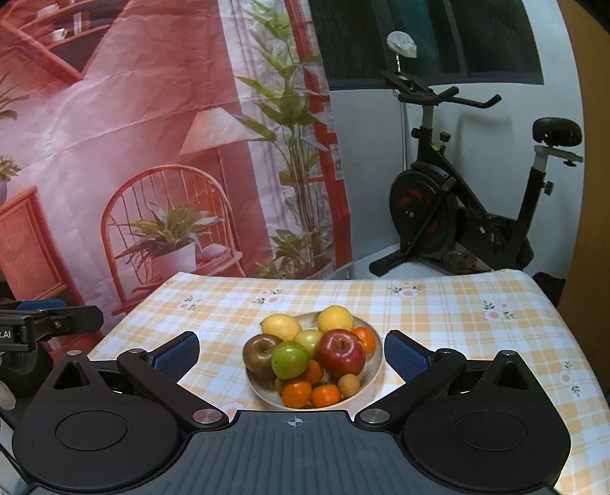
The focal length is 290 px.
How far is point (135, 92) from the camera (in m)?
0.579
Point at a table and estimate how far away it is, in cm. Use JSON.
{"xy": [477, 343], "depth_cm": 34.4}
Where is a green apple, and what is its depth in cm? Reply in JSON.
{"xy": [290, 359], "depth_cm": 31.7}
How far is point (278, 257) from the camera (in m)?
1.022
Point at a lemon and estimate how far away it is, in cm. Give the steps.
Pixel: (280, 326)
Endpoints: (264, 319), (298, 333)
Apparent size = √((298 − 264)² + (333 − 319)²) = 37 px
Real size ≈ 5.5 cm
Depth = focal length × real size / apparent size = 290 × 5.5 / 37 = 43.1 cm
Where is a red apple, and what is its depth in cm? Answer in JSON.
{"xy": [341, 352], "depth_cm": 33.3}
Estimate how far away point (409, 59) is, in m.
1.278
